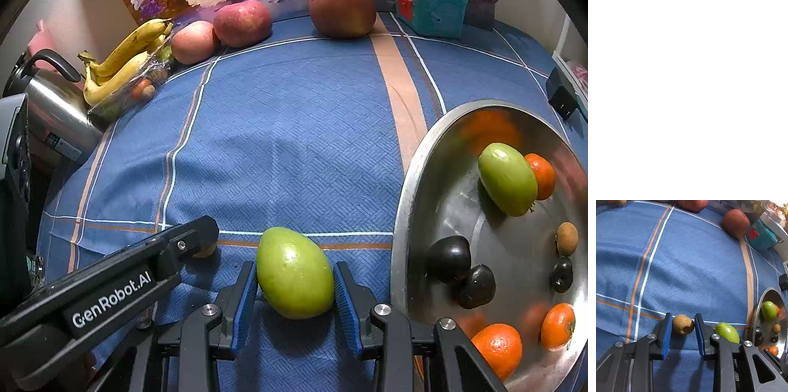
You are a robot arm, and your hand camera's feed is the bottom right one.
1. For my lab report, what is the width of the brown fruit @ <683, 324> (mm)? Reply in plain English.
Best guess: 26 millimeters.
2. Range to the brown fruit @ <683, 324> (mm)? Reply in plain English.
Around 110 millimeters.
